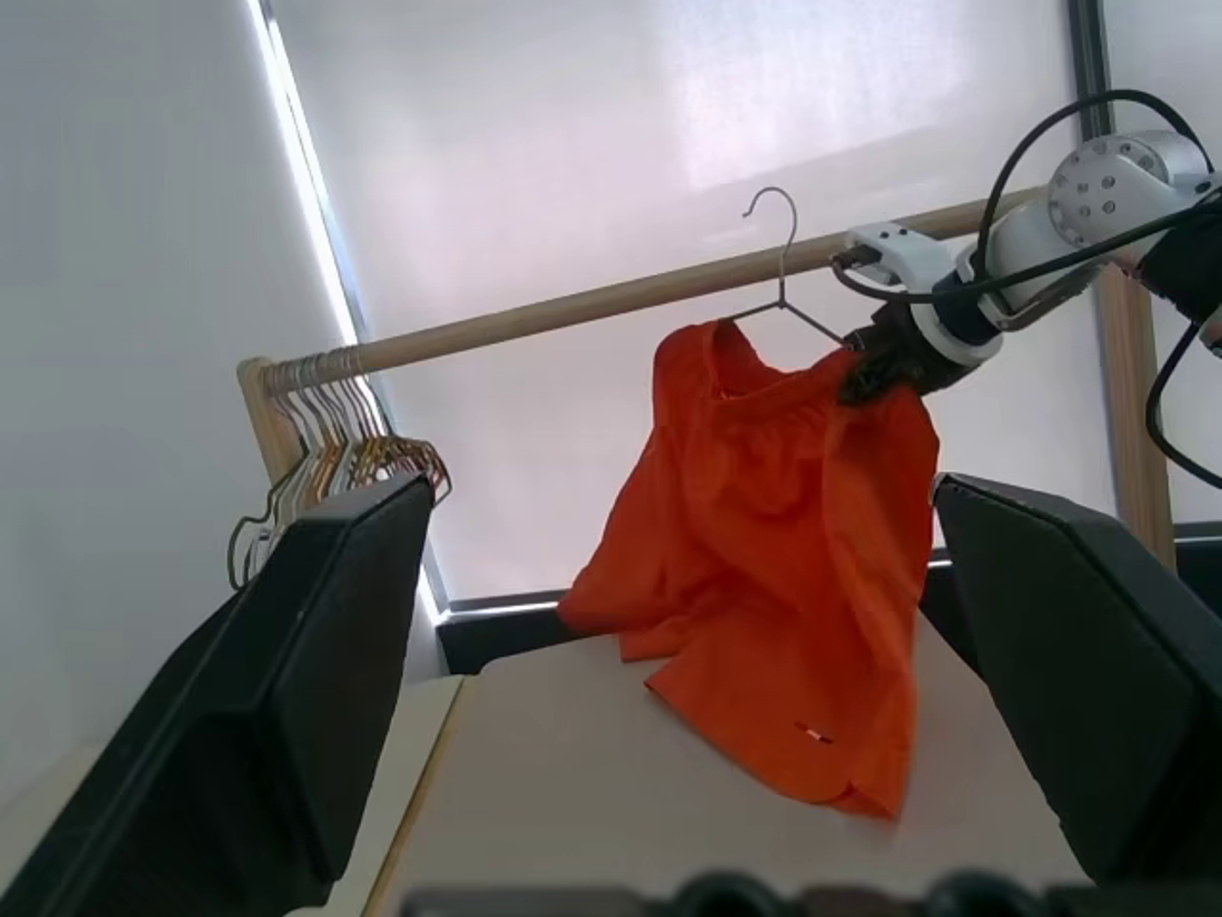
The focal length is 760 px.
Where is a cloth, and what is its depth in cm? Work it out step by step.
Location: (760, 558)
Opposite edges: (719, 747), (816, 364)
Apparent size = sqrt((816 - 719)**2 + (747 - 364)**2) = 395 px
Physical size ~ 28.7 cm
Depth = focal length * physical size / apparent size = 760 * 28.7 / 395 = 55.2 cm
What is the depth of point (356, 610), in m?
0.077
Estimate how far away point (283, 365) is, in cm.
72.9
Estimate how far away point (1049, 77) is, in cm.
117.7
